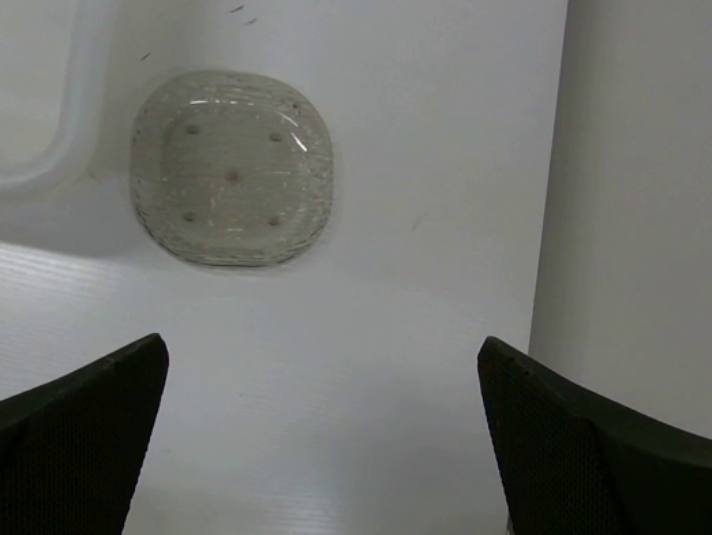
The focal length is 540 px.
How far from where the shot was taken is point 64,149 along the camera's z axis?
250 millimetres

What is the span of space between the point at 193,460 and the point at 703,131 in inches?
16.70

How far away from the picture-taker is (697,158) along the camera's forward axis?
0.376 meters

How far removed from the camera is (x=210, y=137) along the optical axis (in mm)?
392

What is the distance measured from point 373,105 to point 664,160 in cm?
22.4

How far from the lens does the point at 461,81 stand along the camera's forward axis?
1.502 ft

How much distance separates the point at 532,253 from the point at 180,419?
314 mm

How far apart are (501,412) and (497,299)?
335 mm

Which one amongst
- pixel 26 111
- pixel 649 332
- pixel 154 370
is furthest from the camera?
pixel 649 332

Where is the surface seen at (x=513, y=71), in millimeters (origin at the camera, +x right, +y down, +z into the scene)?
(138, -171, 473)

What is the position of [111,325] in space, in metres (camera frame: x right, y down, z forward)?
(-0.168, 0.040, 0.361)

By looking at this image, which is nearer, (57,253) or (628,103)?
(57,253)

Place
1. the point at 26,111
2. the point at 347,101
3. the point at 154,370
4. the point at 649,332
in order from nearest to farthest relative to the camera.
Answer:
the point at 154,370 → the point at 26,111 → the point at 649,332 → the point at 347,101

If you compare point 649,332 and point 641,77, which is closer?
point 649,332

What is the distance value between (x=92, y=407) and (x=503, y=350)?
3.64 inches

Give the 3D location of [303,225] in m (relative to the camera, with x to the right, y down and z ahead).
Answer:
(-0.040, -0.031, 0.408)

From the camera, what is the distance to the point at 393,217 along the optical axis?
1.409 ft

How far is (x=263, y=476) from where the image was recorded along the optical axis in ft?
1.263

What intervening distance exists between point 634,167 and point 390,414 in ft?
0.903

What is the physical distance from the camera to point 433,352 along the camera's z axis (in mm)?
431

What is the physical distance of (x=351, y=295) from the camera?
41.4 cm

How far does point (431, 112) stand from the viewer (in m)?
0.447

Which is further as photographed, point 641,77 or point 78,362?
point 641,77
